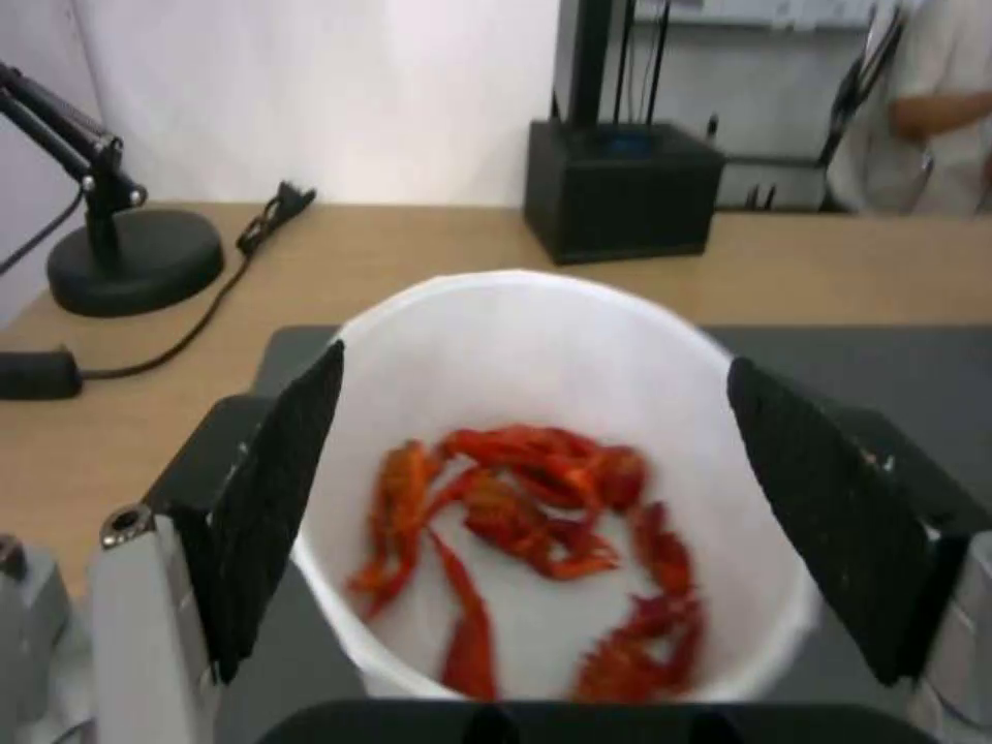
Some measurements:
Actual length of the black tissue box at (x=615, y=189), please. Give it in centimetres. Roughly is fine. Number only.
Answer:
22
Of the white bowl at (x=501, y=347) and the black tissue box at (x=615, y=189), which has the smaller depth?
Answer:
white bowl
